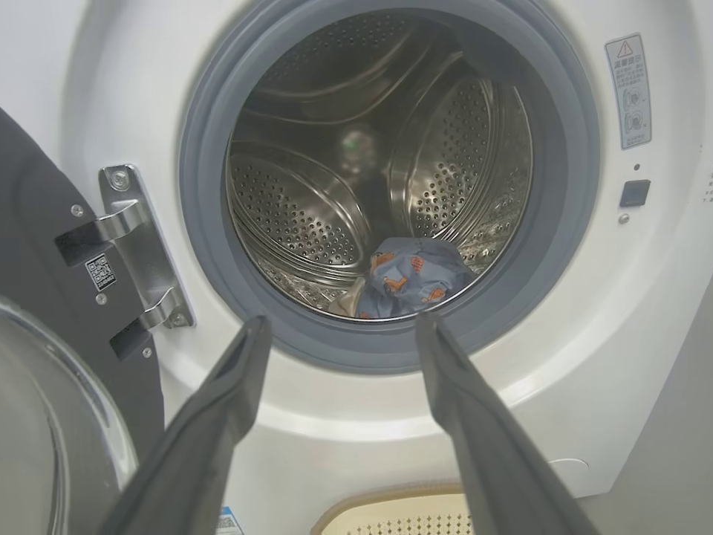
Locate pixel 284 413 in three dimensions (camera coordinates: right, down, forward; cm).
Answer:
(-7.4, 15.1, 37.6)

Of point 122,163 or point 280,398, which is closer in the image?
point 122,163

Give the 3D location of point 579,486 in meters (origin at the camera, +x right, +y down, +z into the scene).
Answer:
(0.289, 0.284, 0.467)

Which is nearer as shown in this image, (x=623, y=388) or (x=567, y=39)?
(x=567, y=39)

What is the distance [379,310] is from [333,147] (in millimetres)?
282

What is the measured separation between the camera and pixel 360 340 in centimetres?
38.1

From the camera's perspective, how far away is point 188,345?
1.075 feet

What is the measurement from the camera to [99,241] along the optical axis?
0.230 metres

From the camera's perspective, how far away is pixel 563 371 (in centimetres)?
36.8

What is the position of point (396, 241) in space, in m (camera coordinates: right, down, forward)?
(0.059, -0.038, 0.537)

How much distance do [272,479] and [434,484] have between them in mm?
188

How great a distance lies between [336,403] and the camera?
1.252 feet

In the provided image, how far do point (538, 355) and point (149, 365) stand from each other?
356mm

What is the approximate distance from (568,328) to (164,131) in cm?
39.1

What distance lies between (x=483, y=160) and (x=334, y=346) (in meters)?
0.409

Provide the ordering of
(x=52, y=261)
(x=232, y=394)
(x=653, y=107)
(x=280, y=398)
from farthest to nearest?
1. (x=280, y=398)
2. (x=653, y=107)
3. (x=52, y=261)
4. (x=232, y=394)

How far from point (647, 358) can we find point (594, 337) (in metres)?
0.069

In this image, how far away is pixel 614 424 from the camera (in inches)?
16.24

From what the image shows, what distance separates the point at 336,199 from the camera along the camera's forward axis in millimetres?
620

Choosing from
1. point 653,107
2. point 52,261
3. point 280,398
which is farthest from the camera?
point 280,398

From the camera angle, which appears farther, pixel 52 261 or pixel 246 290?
pixel 246 290

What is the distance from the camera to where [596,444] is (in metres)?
0.427

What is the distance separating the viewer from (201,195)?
264 mm
